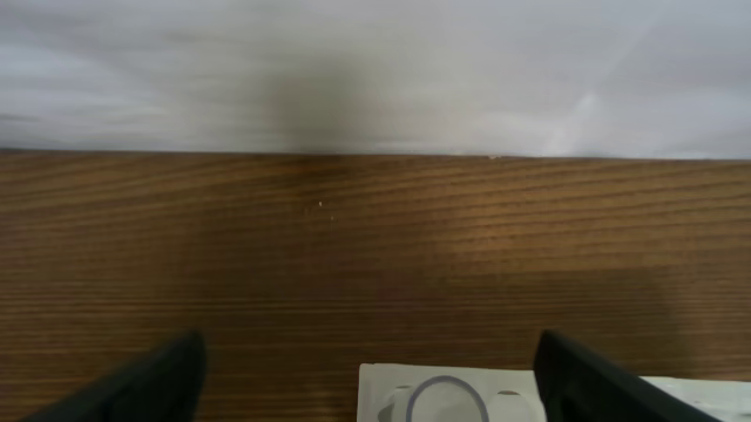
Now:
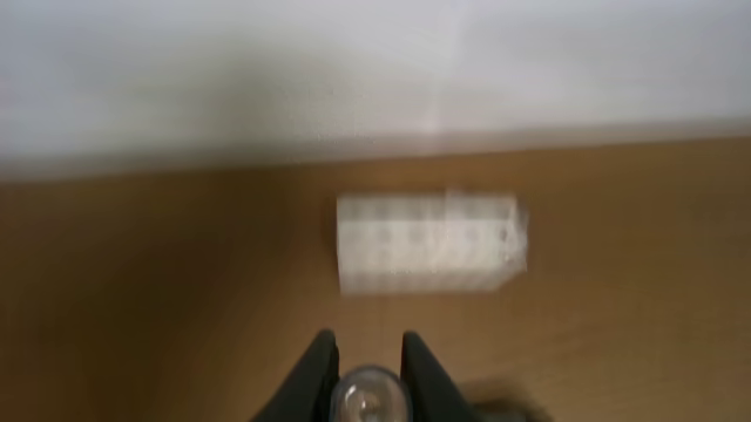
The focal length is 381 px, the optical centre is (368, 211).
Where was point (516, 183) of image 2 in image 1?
[740, 221]
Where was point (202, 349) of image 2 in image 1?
out of view
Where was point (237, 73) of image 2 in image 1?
out of view
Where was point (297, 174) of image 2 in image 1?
[289, 169]
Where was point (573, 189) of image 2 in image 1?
out of view
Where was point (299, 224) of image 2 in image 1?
[280, 277]
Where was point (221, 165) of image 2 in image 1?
[143, 143]
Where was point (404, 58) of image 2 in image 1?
out of view
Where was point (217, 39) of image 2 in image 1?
out of view
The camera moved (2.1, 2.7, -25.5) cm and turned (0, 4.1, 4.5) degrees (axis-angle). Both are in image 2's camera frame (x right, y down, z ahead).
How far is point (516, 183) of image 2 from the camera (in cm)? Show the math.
Same point in image 1: (740, 221)
Lens distortion: small
Corrected for the turn = (740, 221) rotated by (0, -4.1, -4.5) degrees = (690, 194)
Disparity in x = 690 − 516 = 174 px
Pixels from centre = 690 − 368 = 322 px
Depth = (focal length × move right − pixels from centre × move ahead) / disparity = (381 × 2.1 − 322 × (-25.5)) / 174 = (800.1 − (-8211)) / 174 = 9011.1 / 174 = 51.8 cm
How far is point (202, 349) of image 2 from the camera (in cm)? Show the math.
Same point in image 1: out of view, so can't triangulate
Depth by eye ≈ 40.0 cm
